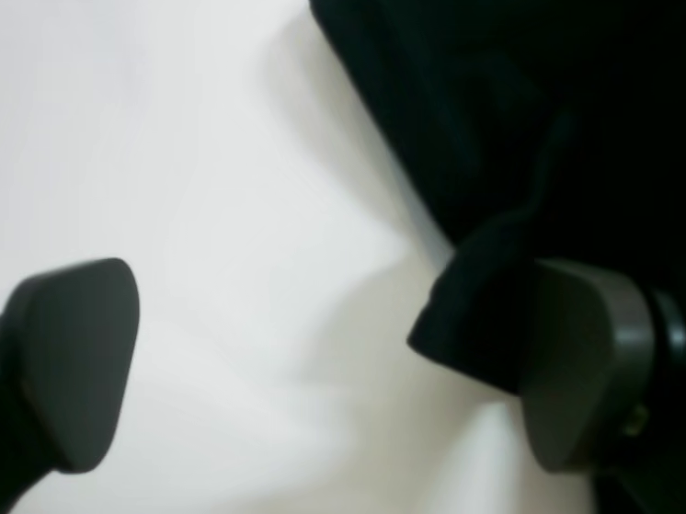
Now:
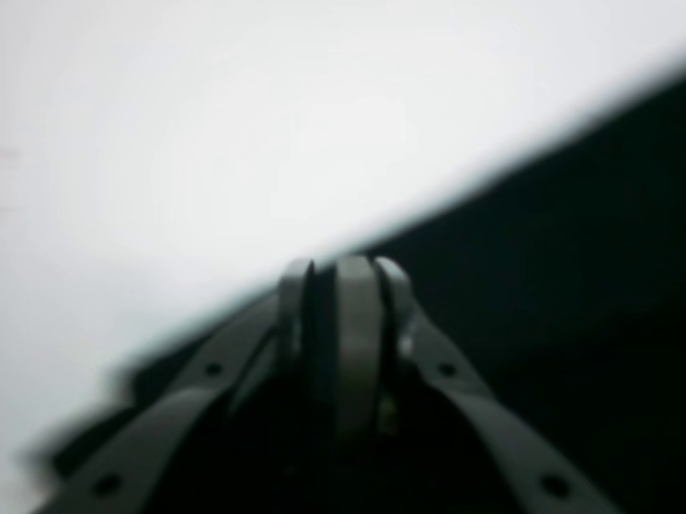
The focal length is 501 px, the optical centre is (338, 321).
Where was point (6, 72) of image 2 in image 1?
out of view
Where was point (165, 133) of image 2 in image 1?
out of view
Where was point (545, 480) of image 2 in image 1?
on the gripper
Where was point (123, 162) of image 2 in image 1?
out of view
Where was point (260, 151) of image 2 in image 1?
out of view
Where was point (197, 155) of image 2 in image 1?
out of view
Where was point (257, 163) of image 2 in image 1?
out of view
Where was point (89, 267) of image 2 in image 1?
out of view
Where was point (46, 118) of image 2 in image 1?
out of view
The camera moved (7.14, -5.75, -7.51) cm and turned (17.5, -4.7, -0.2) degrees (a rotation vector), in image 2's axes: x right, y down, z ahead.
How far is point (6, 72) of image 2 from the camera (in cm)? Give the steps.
Match in image 1: out of view, so can't triangulate
Depth by eye ≈ 30.3 cm
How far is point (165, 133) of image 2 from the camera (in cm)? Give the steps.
Match in image 1: out of view, so can't triangulate
Depth by eye ≈ 24.8 cm
